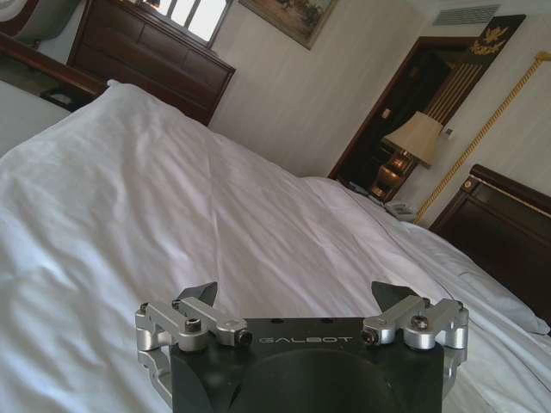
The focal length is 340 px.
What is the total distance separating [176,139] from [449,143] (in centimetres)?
226.4

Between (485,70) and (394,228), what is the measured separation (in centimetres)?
189.0

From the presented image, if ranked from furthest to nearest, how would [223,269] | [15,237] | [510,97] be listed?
[510,97]
[223,269]
[15,237]

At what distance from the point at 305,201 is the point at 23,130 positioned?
38.25 inches

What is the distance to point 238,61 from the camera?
328.4 centimetres

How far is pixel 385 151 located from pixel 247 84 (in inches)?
68.14

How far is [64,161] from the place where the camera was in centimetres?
66.7

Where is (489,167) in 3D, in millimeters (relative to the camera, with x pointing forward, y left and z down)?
(2238, -1409, -293)

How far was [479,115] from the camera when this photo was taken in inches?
96.87

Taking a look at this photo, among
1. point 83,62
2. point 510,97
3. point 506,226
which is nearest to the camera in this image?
point 506,226

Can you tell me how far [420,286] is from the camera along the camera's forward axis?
1.068 metres

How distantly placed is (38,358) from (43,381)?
1.03 inches

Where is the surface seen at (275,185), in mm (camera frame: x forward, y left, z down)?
(1327, 5, -101)

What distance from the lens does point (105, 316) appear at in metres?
0.409

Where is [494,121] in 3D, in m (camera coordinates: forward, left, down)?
(2.333, -1.506, -0.622)

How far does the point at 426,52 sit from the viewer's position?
345.4cm

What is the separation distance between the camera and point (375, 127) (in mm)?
3784

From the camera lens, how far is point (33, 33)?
7.815ft

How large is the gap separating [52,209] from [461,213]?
7.813ft

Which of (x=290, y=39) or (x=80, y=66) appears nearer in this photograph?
(x=80, y=66)

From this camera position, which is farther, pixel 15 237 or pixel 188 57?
pixel 188 57

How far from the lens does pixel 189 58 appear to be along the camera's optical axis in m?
2.756

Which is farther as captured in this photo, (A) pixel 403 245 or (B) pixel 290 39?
(B) pixel 290 39
